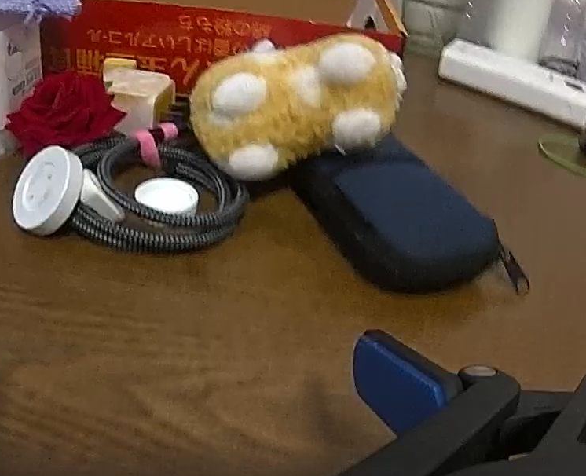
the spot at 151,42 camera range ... 36.2 centimetres
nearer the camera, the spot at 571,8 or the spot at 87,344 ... the spot at 87,344
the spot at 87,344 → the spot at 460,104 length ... 38.6 centimetres
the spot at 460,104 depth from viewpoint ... 48.1 centimetres
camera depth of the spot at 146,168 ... 31.1 centimetres
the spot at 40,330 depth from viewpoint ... 20.3 centimetres
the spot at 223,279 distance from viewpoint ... 24.7 centimetres
